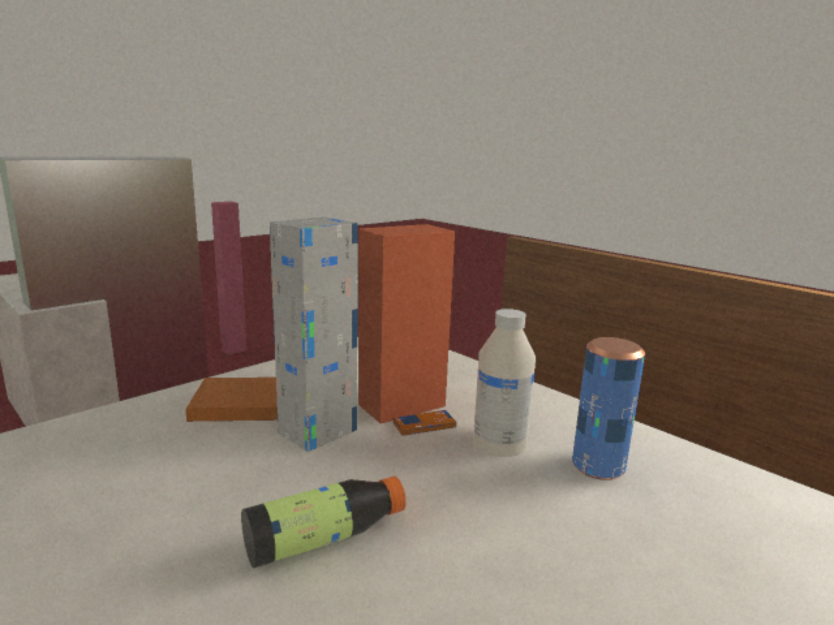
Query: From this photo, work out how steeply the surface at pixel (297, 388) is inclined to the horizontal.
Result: 90 deg
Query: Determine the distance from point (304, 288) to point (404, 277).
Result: 12.3 cm
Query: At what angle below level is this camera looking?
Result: 17 deg
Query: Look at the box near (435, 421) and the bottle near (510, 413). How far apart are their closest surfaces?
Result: 2.6 cm
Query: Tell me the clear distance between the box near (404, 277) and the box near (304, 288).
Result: 3.0 cm
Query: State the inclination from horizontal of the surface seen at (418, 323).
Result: 90 deg
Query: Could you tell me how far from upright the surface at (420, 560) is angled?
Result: 90 deg
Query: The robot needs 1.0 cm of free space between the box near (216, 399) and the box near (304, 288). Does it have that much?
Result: yes
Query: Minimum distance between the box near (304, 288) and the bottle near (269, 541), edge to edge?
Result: 11.1 cm
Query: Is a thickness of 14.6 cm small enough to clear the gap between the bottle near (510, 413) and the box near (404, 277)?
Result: no
